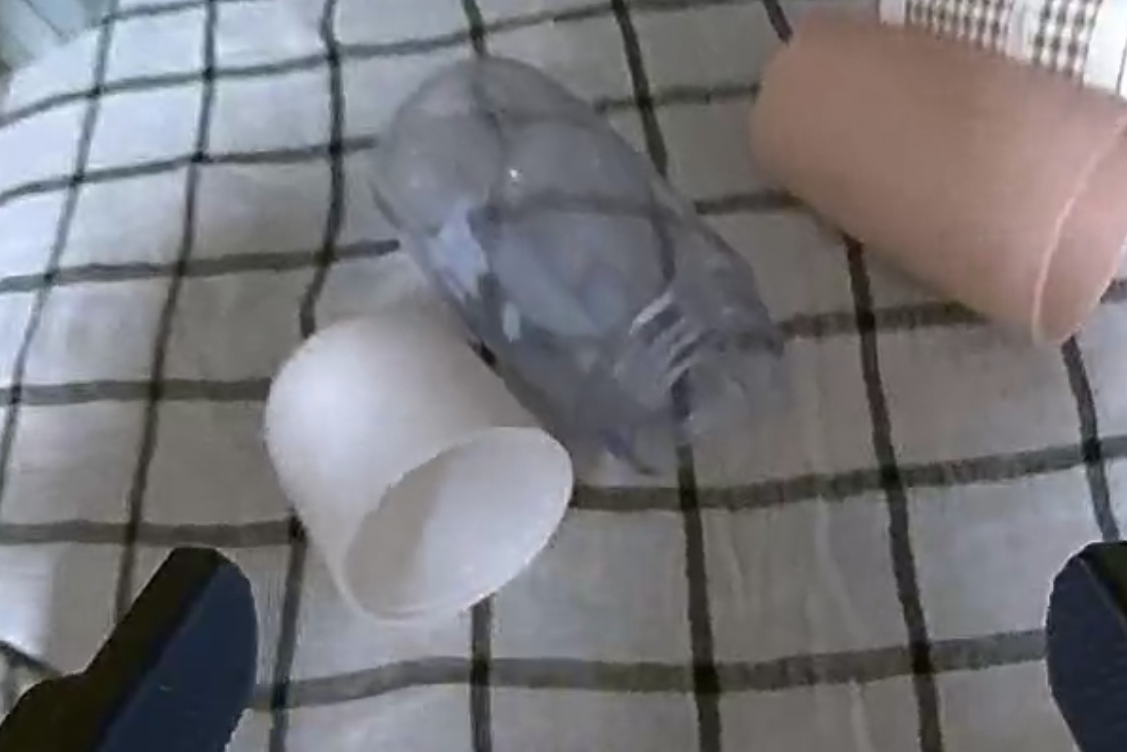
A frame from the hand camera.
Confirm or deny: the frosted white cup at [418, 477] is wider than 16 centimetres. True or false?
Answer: False
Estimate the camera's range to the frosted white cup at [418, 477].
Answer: 26.6 centimetres
